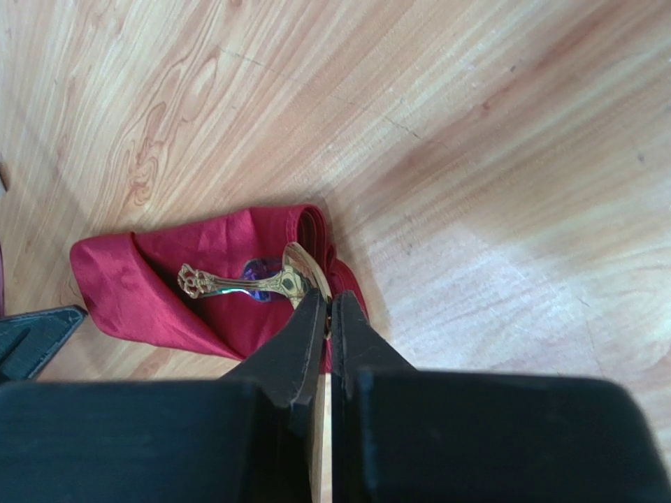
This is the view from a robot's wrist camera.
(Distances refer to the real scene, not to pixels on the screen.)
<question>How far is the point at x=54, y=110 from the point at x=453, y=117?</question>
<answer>Roughly 310 mm.</answer>
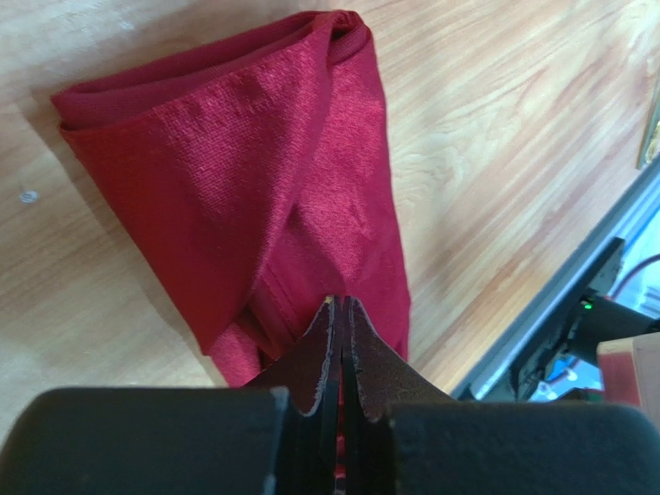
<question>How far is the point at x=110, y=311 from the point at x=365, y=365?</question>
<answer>Roughly 76 mm.</answer>
